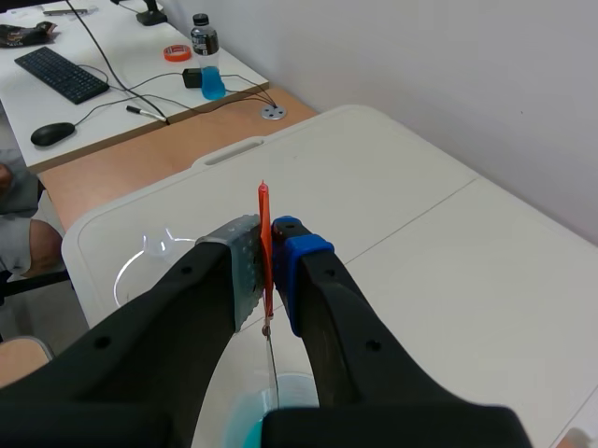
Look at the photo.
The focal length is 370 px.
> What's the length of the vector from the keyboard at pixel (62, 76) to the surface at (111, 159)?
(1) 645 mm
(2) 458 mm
2
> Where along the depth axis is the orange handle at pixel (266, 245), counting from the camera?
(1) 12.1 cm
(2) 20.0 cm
1
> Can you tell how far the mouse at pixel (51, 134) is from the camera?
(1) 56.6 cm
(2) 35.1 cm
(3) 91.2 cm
3
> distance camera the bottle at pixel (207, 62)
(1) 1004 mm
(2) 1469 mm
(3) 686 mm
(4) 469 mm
1
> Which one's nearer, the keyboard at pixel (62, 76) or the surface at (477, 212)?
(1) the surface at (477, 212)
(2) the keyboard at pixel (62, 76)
1
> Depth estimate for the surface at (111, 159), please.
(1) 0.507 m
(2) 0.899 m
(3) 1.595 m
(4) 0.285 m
2
